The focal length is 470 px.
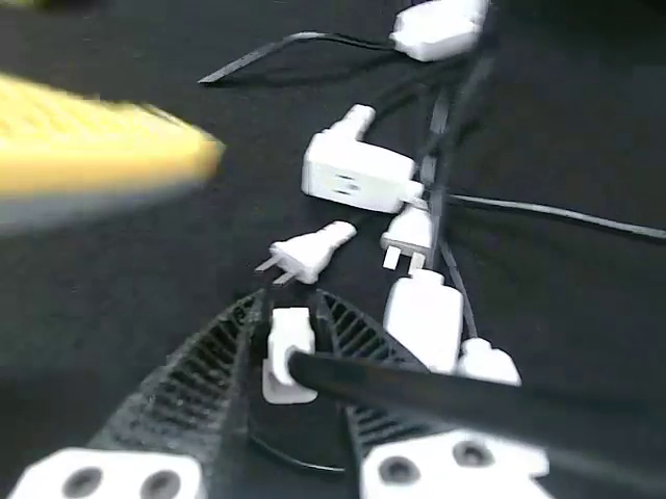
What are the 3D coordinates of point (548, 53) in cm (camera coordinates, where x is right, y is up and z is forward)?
(14.6, 12.5, 31.3)

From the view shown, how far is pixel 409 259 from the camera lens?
239 mm

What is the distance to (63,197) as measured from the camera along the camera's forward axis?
0.068 meters

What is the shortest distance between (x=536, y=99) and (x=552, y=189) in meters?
0.067

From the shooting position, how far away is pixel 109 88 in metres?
0.275

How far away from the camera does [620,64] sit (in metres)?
0.314

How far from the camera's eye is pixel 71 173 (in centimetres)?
6.8

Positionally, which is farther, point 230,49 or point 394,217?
point 230,49

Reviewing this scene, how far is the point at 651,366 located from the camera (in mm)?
223

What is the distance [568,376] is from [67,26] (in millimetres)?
346

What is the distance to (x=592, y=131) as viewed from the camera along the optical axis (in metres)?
0.286

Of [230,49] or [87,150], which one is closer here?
[87,150]

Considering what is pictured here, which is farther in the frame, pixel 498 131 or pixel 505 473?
pixel 498 131

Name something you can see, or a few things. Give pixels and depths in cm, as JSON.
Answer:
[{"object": "plug", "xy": [291, 329], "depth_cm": 12.1}, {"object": "outlet block", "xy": [354, 177], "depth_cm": 23.0}]

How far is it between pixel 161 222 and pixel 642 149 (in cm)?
27.9

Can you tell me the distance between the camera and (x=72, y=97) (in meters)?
0.271

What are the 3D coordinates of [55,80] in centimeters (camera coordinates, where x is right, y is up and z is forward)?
(-15.8, 9.4, 27.6)

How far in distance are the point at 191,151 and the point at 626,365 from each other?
9.00 inches
